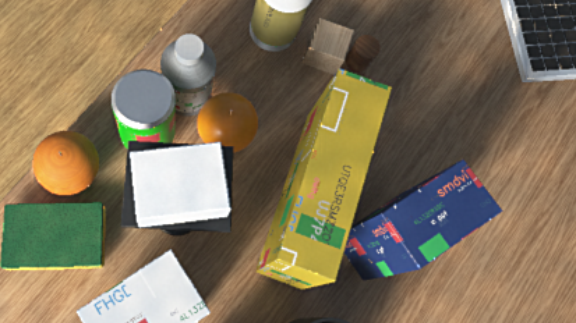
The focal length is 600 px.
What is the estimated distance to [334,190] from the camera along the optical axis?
57.9 centimetres

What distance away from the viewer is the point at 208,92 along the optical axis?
0.684 meters

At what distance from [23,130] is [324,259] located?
1277 mm

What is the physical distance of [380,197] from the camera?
745 millimetres

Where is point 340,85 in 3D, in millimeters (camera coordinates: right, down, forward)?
(52, -77, 609)

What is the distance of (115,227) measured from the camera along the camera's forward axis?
67.5 centimetres

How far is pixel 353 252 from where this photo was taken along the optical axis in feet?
2.258

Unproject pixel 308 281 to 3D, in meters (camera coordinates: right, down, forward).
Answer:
(0.020, 0.122, 0.620)

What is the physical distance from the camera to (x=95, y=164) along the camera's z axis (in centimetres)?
64.4

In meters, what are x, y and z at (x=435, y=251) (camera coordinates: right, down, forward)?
(0.131, 0.080, 0.562)

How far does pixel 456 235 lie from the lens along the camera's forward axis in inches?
22.43

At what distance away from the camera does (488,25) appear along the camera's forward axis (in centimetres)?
83.6

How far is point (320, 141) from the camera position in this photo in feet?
1.934
